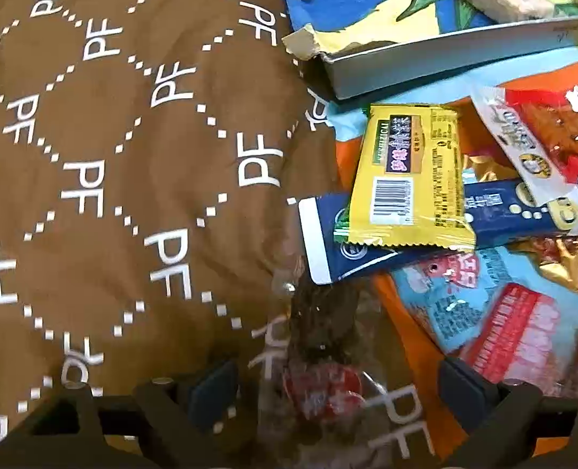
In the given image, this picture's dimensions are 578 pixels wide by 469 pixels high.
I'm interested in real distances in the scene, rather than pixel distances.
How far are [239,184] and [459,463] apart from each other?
0.165 metres

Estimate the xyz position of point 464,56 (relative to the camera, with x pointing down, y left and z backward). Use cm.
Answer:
(-11.6, -10.7, -21.9)

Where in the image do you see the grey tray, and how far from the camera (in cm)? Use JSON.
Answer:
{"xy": [494, 43], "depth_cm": 20.7}

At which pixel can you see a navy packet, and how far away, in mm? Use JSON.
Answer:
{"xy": [494, 211], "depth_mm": 171}

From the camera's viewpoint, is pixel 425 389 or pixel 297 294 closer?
pixel 425 389

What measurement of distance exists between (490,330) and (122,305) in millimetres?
172

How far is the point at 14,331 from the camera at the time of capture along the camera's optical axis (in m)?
0.161

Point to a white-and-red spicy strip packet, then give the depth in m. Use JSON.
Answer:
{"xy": [574, 134], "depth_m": 0.191}

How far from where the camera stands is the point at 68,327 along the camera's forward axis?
0.175 m

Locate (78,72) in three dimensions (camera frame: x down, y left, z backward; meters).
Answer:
(-0.104, 0.135, -0.213)

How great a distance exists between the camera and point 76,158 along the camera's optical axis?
0.671ft

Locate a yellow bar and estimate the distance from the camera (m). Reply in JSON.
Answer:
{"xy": [411, 177], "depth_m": 0.176}

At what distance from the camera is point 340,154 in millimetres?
237

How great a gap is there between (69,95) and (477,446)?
26.0 cm

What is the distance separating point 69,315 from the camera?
17.6 centimetres

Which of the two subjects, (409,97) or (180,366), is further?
(409,97)

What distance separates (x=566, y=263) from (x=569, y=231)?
2.0 cm

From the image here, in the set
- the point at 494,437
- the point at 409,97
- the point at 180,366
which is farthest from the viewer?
the point at 409,97

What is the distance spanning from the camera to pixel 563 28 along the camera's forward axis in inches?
7.63

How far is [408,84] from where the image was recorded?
0.808ft

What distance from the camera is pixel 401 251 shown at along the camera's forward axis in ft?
0.565
